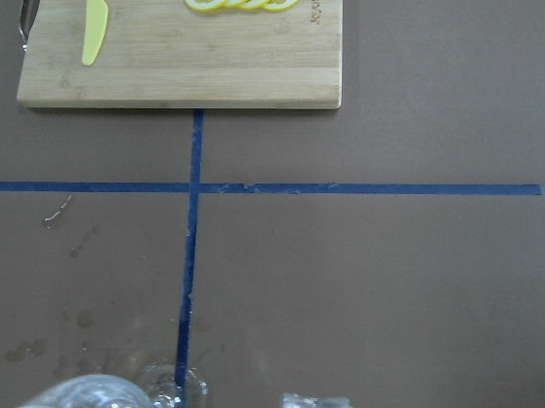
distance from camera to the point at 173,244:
43.0 centimetres.
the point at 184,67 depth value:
45.6 centimetres.
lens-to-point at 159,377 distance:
39.9 centimetres.
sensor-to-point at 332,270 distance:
41.0 centimetres.
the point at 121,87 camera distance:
45.7 centimetres.
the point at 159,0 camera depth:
47.8 centimetres.
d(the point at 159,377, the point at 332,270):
18.1 centimetres.
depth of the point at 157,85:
45.4 centimetres.
